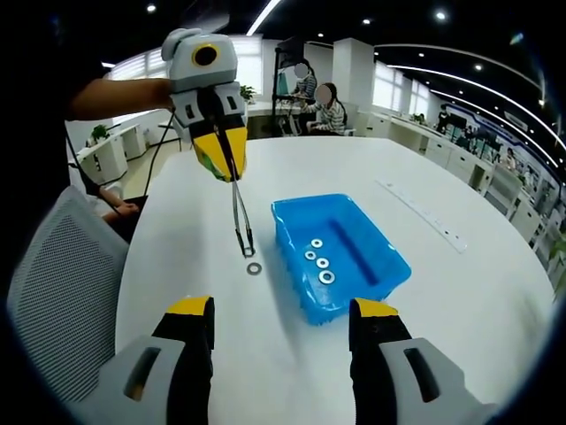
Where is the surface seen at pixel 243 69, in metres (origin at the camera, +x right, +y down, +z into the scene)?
(-0.876, -3.144, 3.030)

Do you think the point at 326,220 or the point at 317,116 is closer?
the point at 326,220

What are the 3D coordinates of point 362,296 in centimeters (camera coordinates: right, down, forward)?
(7.1, 7.3, 14.9)

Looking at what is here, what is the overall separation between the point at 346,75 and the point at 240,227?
14.059 feet

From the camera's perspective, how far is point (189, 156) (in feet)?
1.925

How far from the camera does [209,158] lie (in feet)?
0.462

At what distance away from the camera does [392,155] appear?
2.242 ft

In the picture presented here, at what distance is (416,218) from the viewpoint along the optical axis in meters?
0.331

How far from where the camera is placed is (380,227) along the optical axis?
0.305 metres

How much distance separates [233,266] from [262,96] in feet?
14.032

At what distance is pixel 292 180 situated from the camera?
1.421ft

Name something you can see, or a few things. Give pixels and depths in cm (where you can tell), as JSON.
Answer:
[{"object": "washer", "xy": [253, 267], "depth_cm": 23.5}, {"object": "tweezers", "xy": [240, 208]}]

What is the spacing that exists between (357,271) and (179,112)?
0.284 meters

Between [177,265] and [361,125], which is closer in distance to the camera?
[177,265]

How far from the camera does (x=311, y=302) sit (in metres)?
0.148

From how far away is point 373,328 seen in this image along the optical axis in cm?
6.8

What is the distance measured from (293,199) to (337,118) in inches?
78.91
